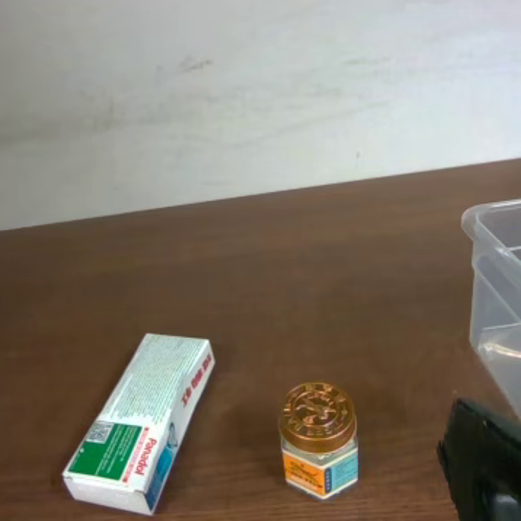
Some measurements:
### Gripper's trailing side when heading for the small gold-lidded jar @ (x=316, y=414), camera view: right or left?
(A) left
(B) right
A

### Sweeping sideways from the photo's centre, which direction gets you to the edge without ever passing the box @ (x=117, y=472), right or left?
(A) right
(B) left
A

